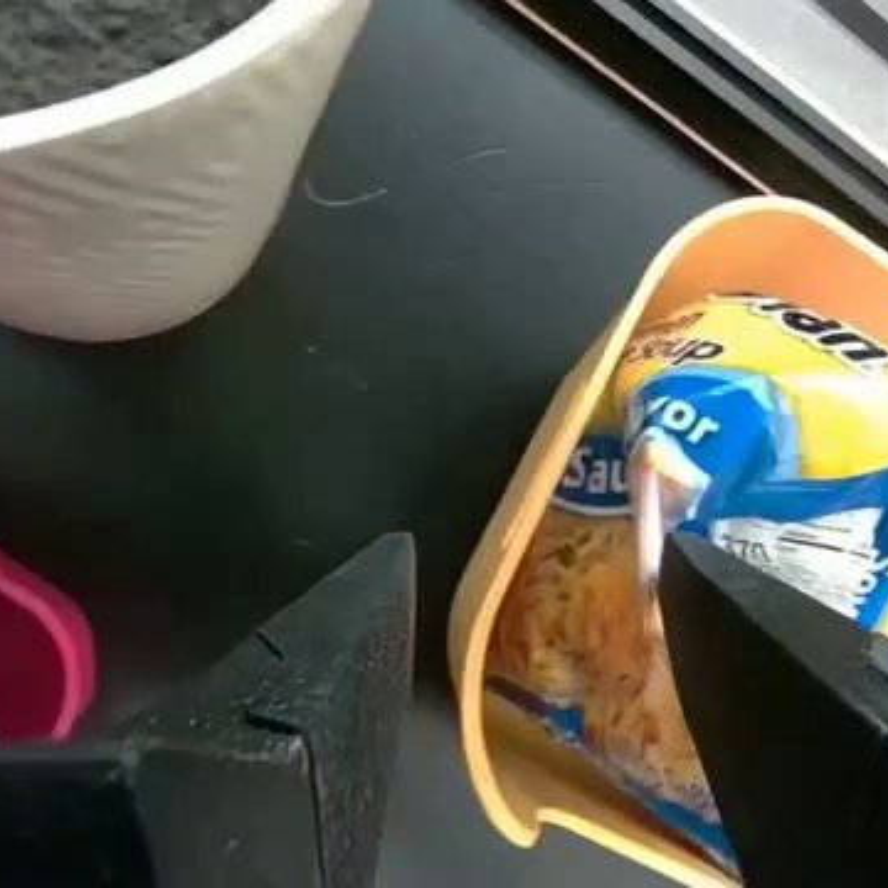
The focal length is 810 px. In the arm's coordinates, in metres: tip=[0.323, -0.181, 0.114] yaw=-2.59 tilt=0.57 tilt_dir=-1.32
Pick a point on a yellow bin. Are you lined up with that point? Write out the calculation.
Yellow bin: pixel (548, 529)
Spot straight below the gripper: (496, 576)
Gap right in the image ≈ 0.012 m
Gap up in the image ≈ 0.009 m
Image right, in the arm's axes = (cos(yaw), sin(yaw)) = (cos(-2.59), sin(-2.59)) = (-0.852, -0.524)
Image up, in the arm's axes = (-sin(yaw), cos(yaw)) = (0.524, -0.852)
Move = gap right × image right + gap up × image up = 0.012 × (-0.852, -0.524) + 0.009 × (0.524, -0.852) = (-0.006, -0.014) m
Goal = tip + move = (0.323, -0.181) + (-0.006, -0.014) = (0.317, -0.195) m
Length of the move = √((-0.006)² + (-0.014)²) = 0.015 m
Lined up (within 0.02 m)? 0.015 < 0.02, so yes
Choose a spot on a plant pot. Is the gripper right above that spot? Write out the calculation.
Plant pot: pixel (45, 183)
Spot straight below the gripper: (496, 576)
Gap right in the image ≈ -0.065 m
Gap up in the image ≈ 0.042 m
Image right, in the arm's axes = (cos(yaw), sin(yaw)) = (cos(-2.59), sin(-2.59)) = (-0.852, -0.524)
Image up, in the arm's axes = (-sin(yaw), cos(yaw)) = (0.524, -0.852)
Move = gap right × image right + gap up × image up = -0.065 × (-0.852, -0.524) + 0.042 × (0.524, -0.852) = (0.077, -0.002) m
Goal = tip + move = (0.323, -0.181) + (0.077, -0.002) = (0.400, -0.183) m
Length of the move = √(0.077² + (-0.002)²) = 0.077 m
Lined up (within 0.02 m)? 0.077 ≥ 0.02, so no
